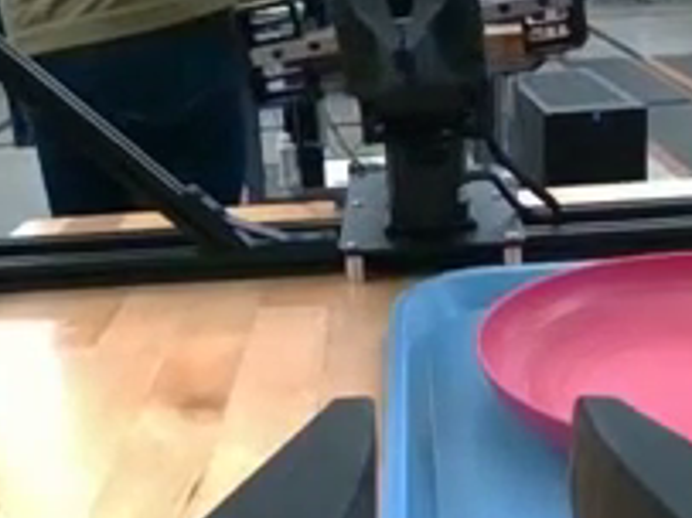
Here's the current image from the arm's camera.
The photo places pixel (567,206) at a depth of 0.781 m.
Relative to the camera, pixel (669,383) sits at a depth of 0.531 m.
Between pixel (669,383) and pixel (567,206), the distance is 0.269 m.
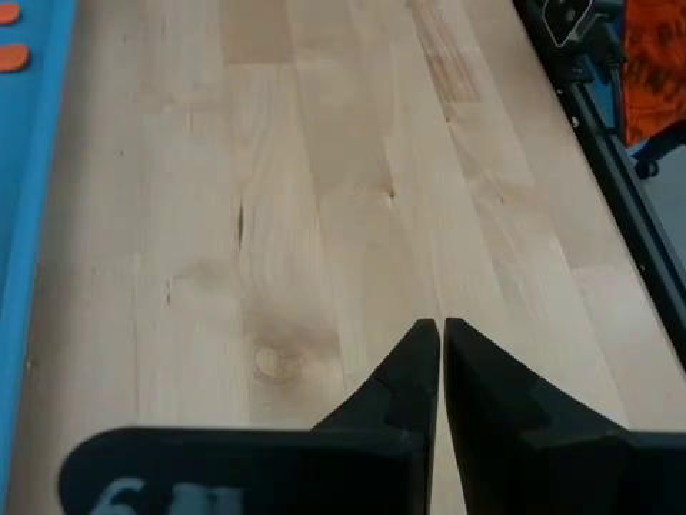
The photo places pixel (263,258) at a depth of 0.263 m.
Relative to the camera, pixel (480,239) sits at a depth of 0.281 m.
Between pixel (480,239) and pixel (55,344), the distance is 0.233 m.
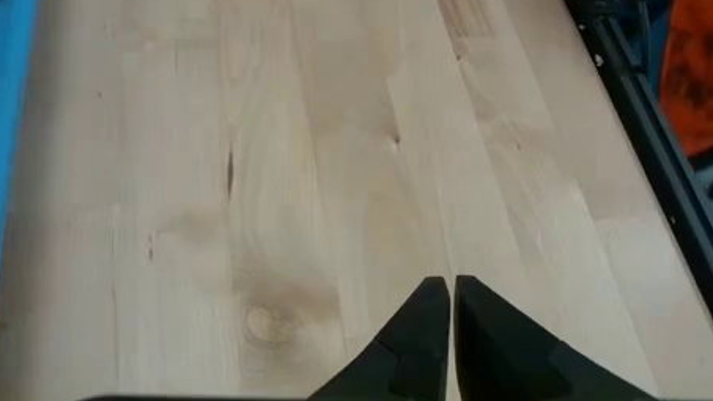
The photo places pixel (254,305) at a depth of 0.238 m.
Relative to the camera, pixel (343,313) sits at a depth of 0.241 m.
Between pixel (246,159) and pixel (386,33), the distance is 0.129 m.
